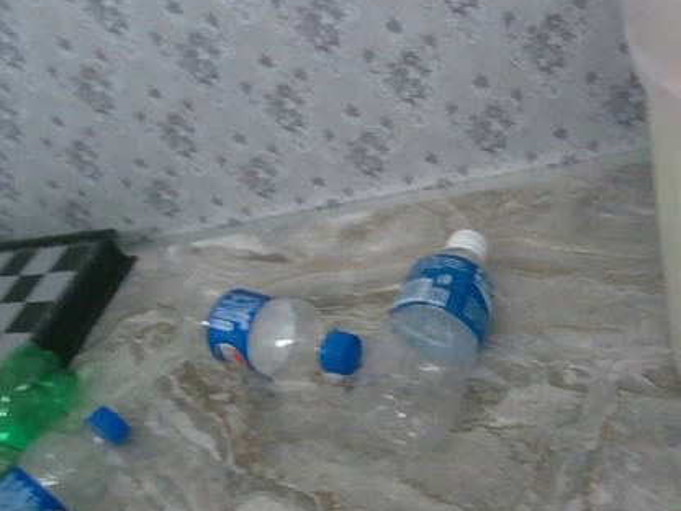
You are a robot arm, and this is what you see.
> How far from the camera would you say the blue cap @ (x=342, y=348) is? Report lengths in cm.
44.1cm
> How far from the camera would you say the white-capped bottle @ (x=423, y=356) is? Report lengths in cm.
39.1cm
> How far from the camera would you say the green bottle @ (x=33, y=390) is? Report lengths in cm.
50.0cm
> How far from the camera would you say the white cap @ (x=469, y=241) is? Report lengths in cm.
45.6cm
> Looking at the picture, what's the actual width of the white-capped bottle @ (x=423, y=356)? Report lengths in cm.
6.1cm
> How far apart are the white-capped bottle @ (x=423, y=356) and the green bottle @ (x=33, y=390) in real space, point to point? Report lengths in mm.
314mm
